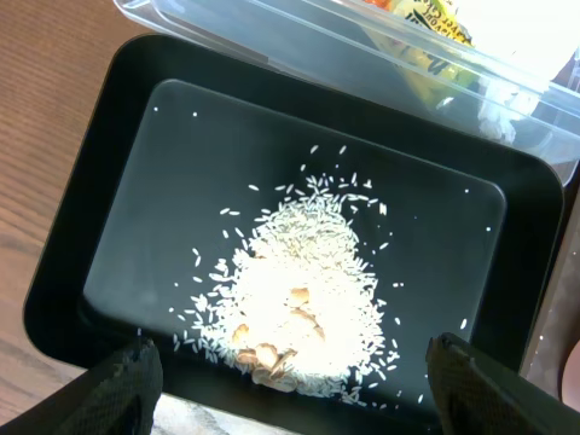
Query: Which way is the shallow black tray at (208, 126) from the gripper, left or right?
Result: For alignment with the shallow black tray, the direction of travel is left.
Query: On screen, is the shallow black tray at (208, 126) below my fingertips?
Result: No.
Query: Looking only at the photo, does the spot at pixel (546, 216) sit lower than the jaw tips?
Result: No.
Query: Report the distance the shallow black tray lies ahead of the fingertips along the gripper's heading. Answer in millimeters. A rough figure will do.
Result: Depth-wise, along the approach, the shallow black tray lies in front of the fingers by 183 mm.
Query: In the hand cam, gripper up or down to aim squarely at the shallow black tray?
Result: Per the wrist feed, pointing the jaws at the shallow black tray needs a move up.
